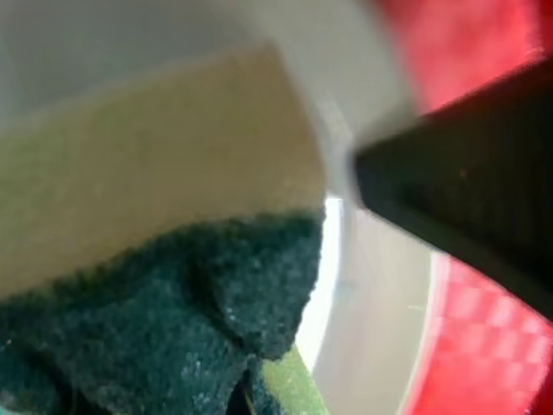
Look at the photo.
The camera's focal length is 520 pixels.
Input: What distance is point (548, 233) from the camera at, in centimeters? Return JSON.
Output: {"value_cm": 11.1}
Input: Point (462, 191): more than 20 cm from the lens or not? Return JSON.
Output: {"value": false}
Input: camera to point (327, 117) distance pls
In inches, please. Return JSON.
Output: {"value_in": 5.3}
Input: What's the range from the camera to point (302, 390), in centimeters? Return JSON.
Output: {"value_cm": 11.0}
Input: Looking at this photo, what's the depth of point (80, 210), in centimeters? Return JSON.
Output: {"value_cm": 7.2}
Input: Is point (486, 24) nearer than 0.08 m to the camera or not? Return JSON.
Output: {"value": false}
